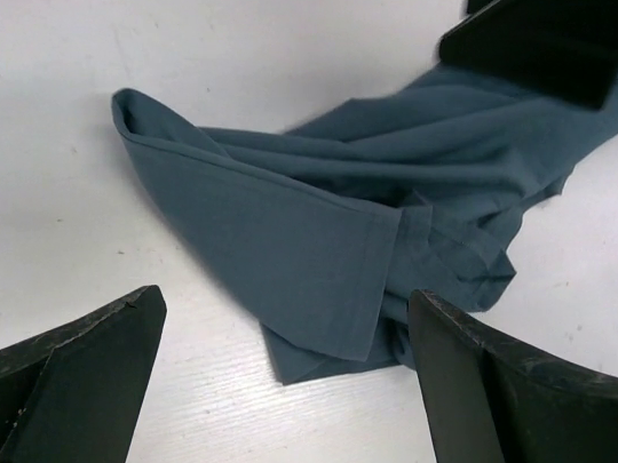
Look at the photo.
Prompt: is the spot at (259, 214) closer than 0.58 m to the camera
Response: yep

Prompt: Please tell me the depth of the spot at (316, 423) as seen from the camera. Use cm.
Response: 36.4 cm

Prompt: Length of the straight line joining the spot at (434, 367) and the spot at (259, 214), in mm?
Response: 222 mm

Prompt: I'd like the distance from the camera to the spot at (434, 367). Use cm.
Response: 12.0 cm

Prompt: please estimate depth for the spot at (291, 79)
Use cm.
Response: 39.0 cm

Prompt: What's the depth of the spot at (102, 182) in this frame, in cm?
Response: 32.9 cm

